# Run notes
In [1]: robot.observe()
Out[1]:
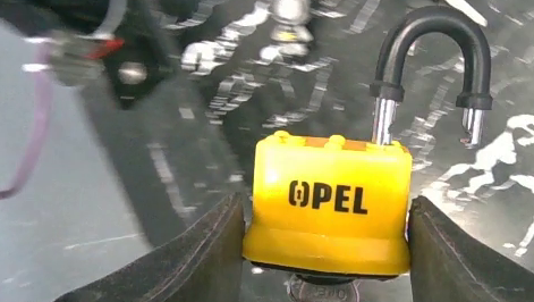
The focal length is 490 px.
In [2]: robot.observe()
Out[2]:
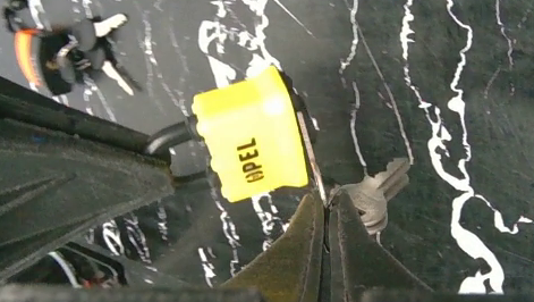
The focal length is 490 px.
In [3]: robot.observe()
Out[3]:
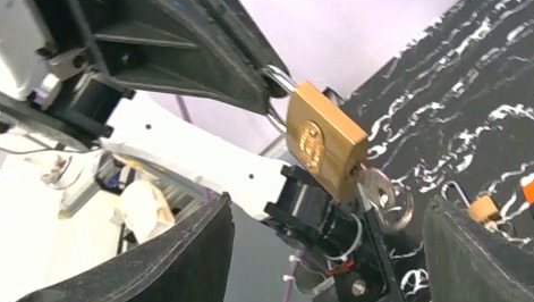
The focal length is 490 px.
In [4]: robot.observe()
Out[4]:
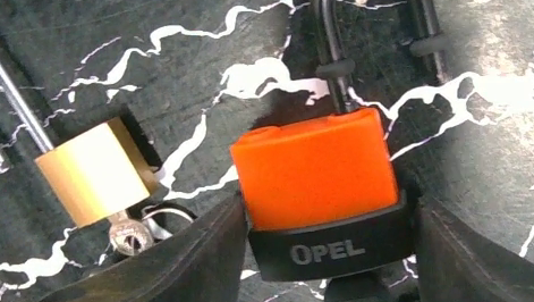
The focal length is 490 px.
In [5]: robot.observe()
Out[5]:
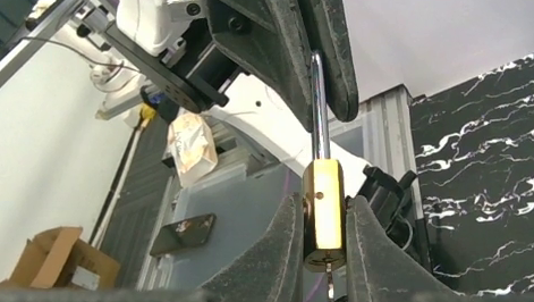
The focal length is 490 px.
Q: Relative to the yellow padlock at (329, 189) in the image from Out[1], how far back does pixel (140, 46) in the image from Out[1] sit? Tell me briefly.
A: By about 33.6 centimetres.
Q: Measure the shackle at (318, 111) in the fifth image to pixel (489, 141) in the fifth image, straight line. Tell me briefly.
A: The distance is about 61.6 centimetres.
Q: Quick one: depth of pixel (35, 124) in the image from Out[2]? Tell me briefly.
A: Roughly 17.4 centimetres.
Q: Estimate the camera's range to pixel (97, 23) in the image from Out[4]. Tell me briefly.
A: Depth: 15.2 centimetres.
